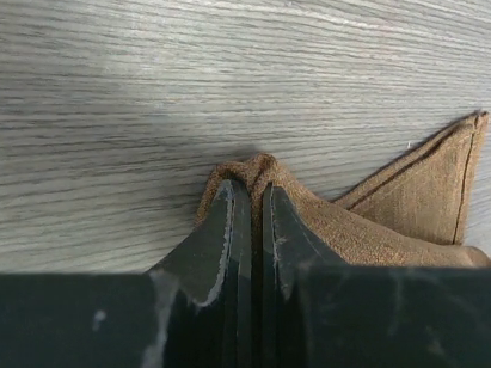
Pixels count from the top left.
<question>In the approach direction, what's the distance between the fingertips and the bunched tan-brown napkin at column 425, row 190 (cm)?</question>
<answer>about 5.0 cm</answer>
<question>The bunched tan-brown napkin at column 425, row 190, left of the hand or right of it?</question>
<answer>right</answer>
